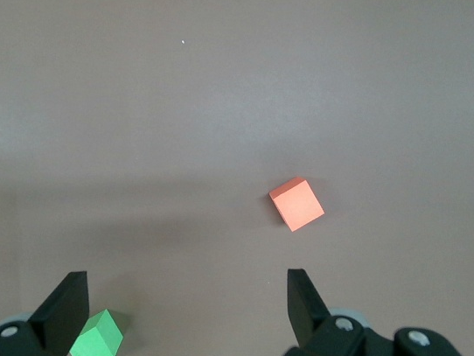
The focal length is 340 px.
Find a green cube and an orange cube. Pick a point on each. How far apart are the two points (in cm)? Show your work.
Green cube: pixel (96, 337), depth ≈ 55.0 cm
Orange cube: pixel (297, 202), depth ≈ 53.9 cm
Offset across the image ≈ 39.5 cm
Depth offset = 55.0 - 53.9 = 1.1 cm
Total distance = √(offset across the image² + depth offset²) = √(39.5² + 1.1²) = 39.5 cm
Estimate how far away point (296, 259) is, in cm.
60.1
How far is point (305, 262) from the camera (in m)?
0.601
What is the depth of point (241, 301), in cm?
60.7
